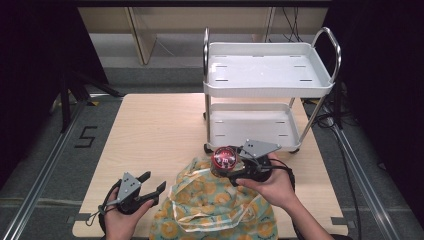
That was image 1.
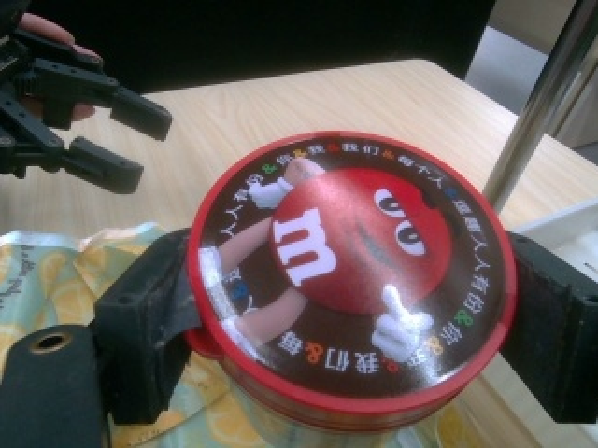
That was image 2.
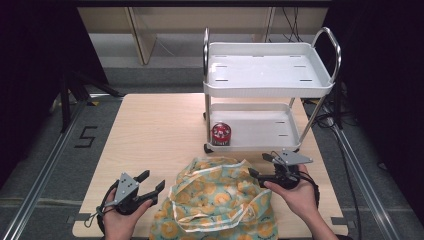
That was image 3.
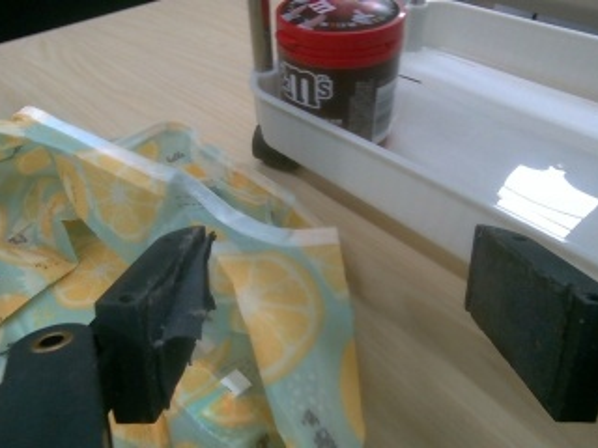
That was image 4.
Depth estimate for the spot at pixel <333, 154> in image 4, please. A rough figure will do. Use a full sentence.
The spot at pixel <333, 154> in image 4 sits 206 millimeters from the camera.
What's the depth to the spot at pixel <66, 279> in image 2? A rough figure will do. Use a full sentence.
The estimated depth of the spot at pixel <66, 279> in image 2 from the camera is 232 millimeters.
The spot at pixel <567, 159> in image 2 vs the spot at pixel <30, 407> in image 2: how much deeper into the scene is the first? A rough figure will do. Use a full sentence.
The distance from the camera to the spot at pixel <567, 159> in image 2 minus the distance to the spot at pixel <30, 407> in image 2 comes out to 412 millimeters.
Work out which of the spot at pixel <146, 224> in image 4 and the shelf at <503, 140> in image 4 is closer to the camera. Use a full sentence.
Between the spot at pixel <146, 224> in image 4 and the shelf at <503, 140> in image 4, the one closer to the camera is the spot at pixel <146, 224> in image 4.
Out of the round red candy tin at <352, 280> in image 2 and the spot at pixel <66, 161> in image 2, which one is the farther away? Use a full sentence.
Of the round red candy tin at <352, 280> in image 2 and the spot at pixel <66, 161> in image 2, the more remote from the camera is the spot at pixel <66, 161> in image 2.
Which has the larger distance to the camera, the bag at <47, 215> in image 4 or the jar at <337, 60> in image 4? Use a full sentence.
As for the bag at <47, 215> in image 4 and the jar at <337, 60> in image 4, the farther away is the bag.
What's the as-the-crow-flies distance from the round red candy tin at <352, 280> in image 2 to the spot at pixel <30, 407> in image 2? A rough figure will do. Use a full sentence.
The actual distance between the round red candy tin at <352, 280> in image 2 and the spot at pixel <30, 407> in image 2 is close to 51 millimeters.
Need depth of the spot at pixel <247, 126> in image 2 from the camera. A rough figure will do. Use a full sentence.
As far as I can tell, the spot at pixel <247, 126> in image 2 is 451 millimeters from the camera.
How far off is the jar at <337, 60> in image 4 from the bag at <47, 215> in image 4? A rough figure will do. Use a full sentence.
The jar at <337, 60> in image 4 lies at a distance from the bag at <47, 215> in image 4 of about 180 millimeters.
